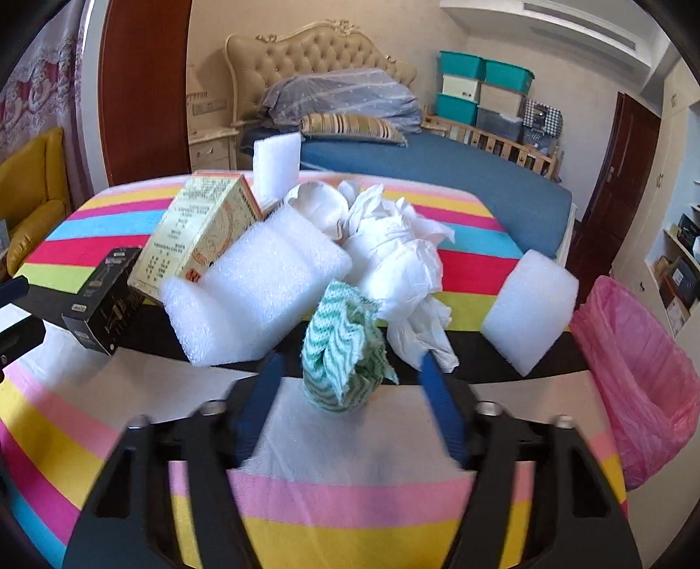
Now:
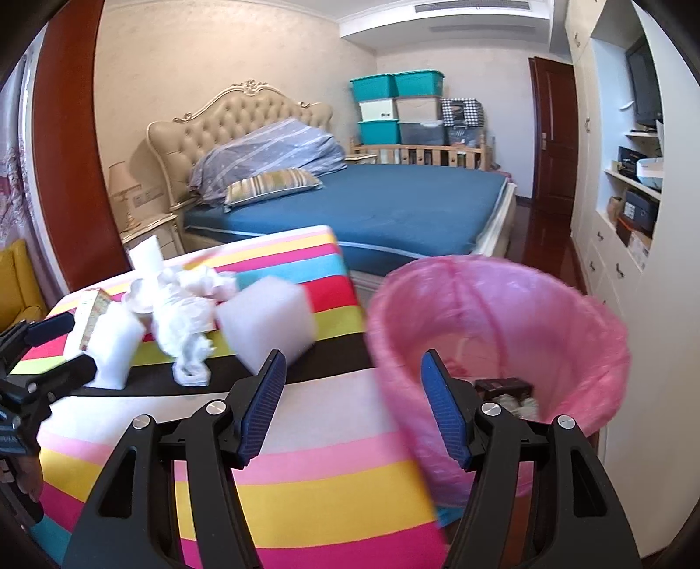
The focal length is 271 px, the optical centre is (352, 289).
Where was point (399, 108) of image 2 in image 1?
[482, 93]
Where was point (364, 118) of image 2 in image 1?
[444, 91]
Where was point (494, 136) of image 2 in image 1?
[563, 151]
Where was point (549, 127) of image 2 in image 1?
[618, 164]
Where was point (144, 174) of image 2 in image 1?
[211, 84]
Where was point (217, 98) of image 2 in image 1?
[307, 28]
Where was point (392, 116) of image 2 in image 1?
[473, 98]
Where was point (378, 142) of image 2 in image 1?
[452, 117]
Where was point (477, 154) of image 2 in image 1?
[546, 163]
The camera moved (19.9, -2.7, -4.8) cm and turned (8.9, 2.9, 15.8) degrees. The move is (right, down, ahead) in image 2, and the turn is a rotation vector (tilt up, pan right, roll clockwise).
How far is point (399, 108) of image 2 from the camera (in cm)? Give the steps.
In image 1: (482, 93)
Lens distortion: too large to triangulate
Depth ≈ 272.6 cm
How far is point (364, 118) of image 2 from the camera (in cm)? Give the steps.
In image 1: (444, 91)
Lens distortion: too large to triangulate
Depth ≈ 305.7 cm
